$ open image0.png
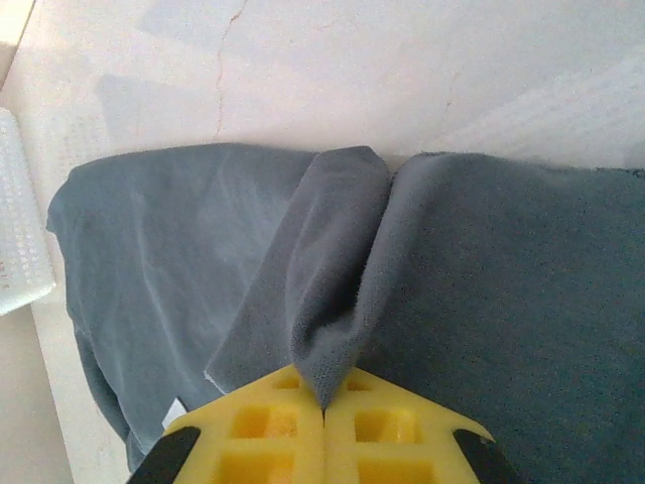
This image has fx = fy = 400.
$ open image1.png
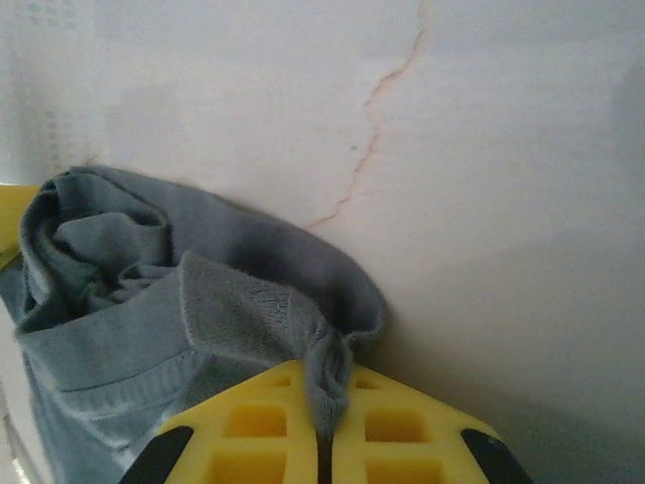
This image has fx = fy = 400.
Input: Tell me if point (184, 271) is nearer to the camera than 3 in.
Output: no
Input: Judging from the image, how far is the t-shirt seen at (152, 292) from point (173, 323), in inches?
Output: I'd say 0.5 in.
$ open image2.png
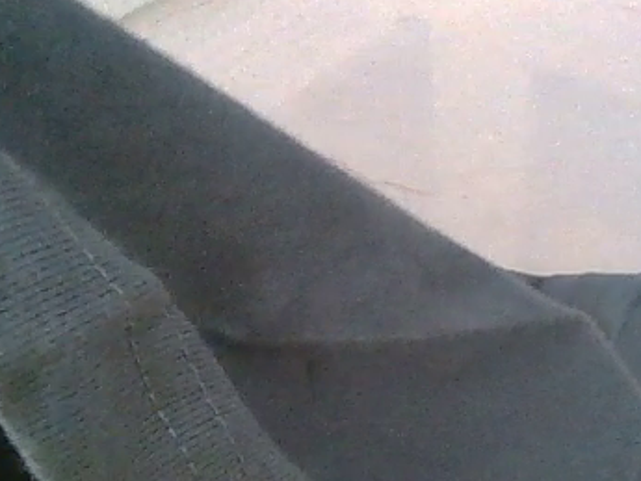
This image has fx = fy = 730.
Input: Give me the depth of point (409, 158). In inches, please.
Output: Approximately 16.2 in.
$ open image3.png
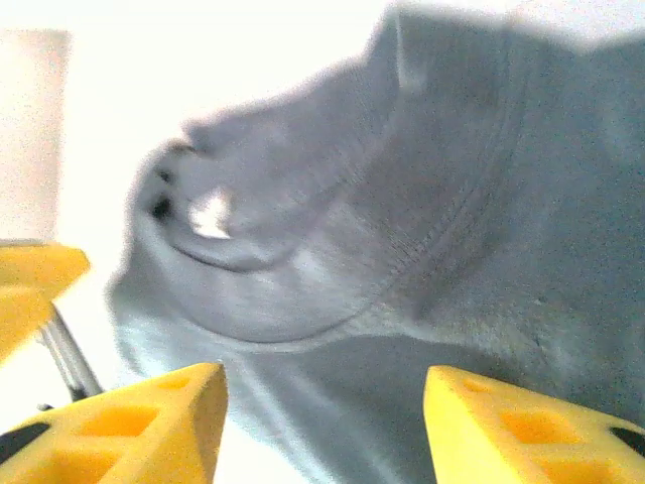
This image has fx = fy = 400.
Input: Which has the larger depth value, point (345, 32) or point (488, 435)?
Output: Point (345, 32) is more distant.
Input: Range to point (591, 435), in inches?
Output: Its depth is about 2.4 in.
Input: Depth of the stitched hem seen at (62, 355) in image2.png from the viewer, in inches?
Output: Somewhere near 2.7 in.
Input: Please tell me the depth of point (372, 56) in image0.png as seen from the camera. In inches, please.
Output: 7.8 in from the camera.
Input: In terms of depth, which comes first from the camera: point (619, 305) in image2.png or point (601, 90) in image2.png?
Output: Point (619, 305) in image2.png is nearer the lens.
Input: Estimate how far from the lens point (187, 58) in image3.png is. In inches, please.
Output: Around 11.2 in.
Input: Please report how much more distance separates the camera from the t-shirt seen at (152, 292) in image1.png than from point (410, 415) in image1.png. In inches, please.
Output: About 1.7 in further away.
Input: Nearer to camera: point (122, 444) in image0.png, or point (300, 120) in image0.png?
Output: Looks like point (300, 120) in image0.png.
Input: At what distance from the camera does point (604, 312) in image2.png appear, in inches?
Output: 10.8 in from the camera.
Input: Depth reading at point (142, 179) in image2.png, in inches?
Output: Around 3.9 in.
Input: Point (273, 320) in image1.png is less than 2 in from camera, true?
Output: no
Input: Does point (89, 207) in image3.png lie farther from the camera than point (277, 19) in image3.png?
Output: yes
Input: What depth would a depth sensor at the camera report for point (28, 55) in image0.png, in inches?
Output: Around 20.1 in.
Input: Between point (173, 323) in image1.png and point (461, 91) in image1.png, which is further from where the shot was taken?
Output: My answer is point (173, 323) in image1.png.
